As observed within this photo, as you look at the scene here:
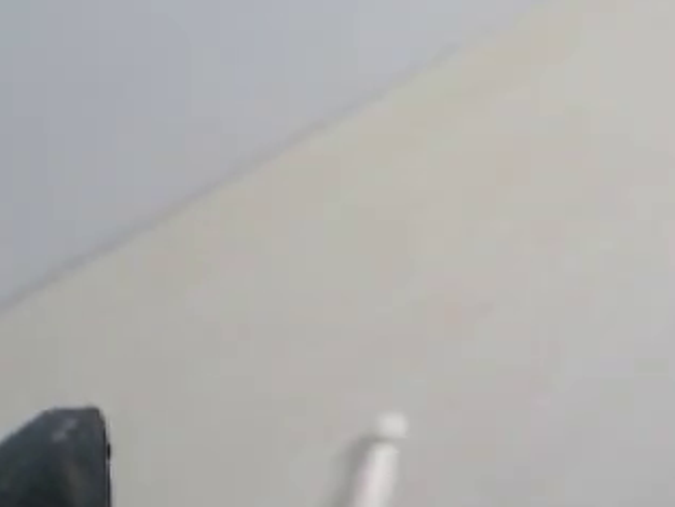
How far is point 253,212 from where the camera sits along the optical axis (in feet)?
1.870

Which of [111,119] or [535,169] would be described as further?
[535,169]

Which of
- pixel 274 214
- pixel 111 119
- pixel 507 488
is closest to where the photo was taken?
pixel 507 488

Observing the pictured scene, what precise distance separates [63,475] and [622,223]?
18.97 inches

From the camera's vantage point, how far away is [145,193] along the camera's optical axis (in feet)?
1.806

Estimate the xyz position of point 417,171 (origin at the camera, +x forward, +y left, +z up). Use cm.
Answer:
(58.8, -4.4, 4.6)

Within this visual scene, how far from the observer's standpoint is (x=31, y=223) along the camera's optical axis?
512 mm

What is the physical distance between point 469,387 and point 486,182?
13.9cm

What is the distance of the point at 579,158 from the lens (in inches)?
23.19

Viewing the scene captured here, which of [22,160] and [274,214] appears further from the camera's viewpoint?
[274,214]

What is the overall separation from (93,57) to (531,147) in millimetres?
250

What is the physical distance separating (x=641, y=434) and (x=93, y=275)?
0.907ft

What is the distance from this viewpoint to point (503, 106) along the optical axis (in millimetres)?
624

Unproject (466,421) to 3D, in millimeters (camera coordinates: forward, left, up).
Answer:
(472, -58, -75)

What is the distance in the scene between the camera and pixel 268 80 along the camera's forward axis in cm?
56.2

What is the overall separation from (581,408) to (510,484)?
0.052m

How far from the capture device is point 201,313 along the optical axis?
523mm

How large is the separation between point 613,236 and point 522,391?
113 millimetres

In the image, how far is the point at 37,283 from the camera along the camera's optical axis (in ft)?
1.768

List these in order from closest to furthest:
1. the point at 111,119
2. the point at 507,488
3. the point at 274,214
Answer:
the point at 507,488 → the point at 111,119 → the point at 274,214

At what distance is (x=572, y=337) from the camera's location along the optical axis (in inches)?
19.74

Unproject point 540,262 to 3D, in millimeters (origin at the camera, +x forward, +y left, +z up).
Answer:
(536, -104, -5)

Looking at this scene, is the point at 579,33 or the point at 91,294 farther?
the point at 579,33
